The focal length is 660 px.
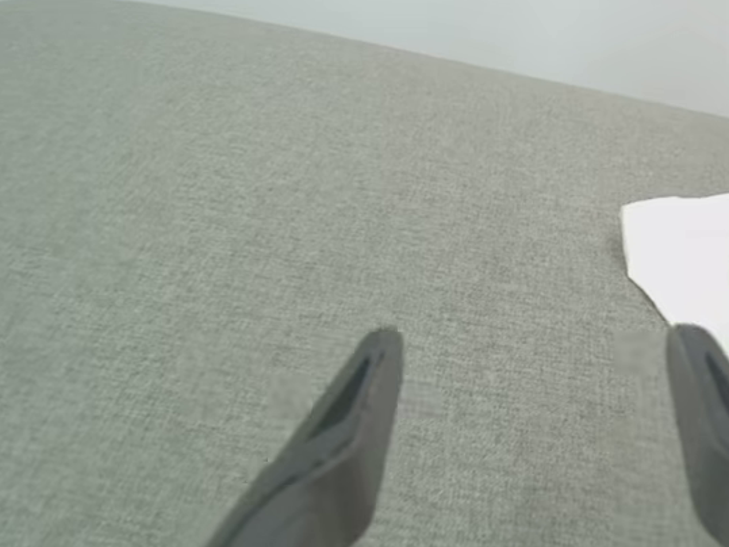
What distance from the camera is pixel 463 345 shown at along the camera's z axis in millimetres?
209

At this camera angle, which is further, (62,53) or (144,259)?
(62,53)

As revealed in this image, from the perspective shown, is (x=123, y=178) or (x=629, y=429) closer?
(x=629, y=429)

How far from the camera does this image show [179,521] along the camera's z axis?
6.75 inches

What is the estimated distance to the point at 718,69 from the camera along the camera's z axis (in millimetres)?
529

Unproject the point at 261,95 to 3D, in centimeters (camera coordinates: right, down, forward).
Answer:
(-4.6, -8.5, 34.5)

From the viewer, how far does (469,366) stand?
20.3 cm

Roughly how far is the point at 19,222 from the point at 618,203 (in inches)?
8.89

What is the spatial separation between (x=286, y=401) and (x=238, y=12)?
1.607 ft

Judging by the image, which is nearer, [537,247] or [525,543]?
[525,543]

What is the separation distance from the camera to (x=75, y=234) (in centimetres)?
25.4

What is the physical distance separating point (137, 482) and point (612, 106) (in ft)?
1.042

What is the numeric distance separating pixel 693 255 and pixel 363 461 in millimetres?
190

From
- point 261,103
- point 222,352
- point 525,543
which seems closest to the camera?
point 525,543

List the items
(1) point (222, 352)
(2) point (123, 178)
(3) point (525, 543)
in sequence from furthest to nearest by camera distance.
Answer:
1. (2) point (123, 178)
2. (1) point (222, 352)
3. (3) point (525, 543)

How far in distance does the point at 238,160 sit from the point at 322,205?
4.7 cm

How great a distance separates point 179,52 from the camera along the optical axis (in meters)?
0.388

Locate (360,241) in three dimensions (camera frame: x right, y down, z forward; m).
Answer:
(0.000, -0.011, 0.249)

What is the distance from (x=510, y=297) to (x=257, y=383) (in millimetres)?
87

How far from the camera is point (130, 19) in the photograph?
1.385 feet

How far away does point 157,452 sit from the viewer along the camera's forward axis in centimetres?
18.6

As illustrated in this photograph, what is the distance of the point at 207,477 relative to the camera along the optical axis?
18.0cm

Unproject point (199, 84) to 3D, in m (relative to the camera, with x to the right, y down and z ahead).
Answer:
(-0.076, -0.090, 0.354)
